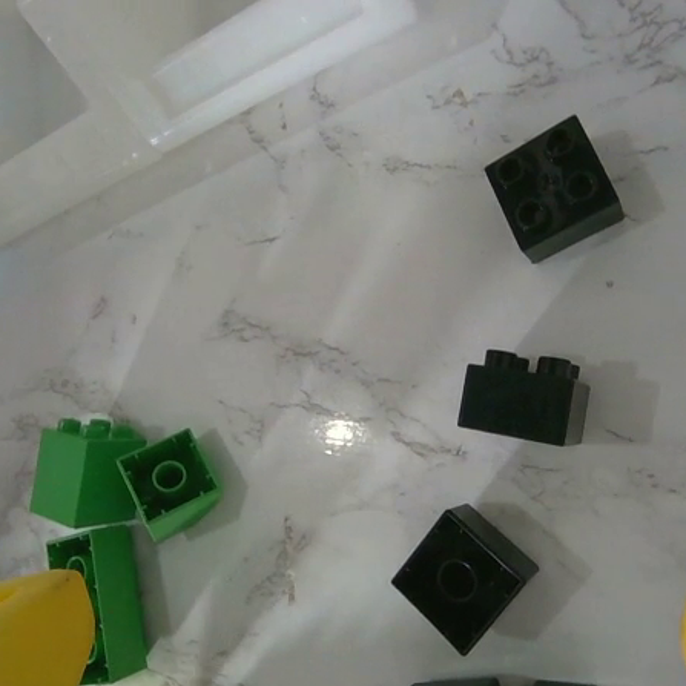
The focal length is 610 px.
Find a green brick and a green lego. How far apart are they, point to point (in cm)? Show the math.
Green brick: pixel (79, 487), depth ~ 25.2 cm
Green lego: pixel (98, 553), depth ~ 25.9 cm
Gap across the image ~ 3.0 cm
Depth gap = 25.9 - 25.2 = 0.7 cm
Straight-line distance = sqrt(gap across the image**2 + depth gap**2) = sqrt(3.0**2 + 0.7**2) = 3.1 cm
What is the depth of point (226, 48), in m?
0.220
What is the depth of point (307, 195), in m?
0.250
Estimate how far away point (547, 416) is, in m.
0.167
